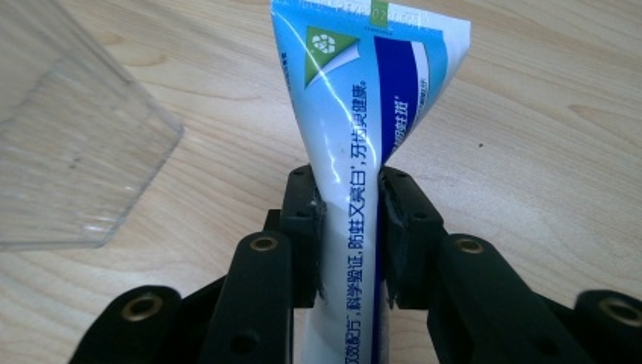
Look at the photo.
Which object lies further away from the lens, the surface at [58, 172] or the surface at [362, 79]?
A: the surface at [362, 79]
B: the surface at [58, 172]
B: the surface at [58, 172]
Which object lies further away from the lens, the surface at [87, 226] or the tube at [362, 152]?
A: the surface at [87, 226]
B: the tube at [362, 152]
A: the surface at [87, 226]
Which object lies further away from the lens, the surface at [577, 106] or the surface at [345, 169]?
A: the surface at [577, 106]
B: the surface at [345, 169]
A: the surface at [577, 106]
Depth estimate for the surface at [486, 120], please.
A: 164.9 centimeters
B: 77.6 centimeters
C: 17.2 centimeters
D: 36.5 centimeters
C: 17.2 centimeters
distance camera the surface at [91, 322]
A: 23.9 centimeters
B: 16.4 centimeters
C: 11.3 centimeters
B: 16.4 centimeters
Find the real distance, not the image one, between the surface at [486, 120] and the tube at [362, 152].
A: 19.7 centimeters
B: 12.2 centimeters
B: 12.2 centimeters
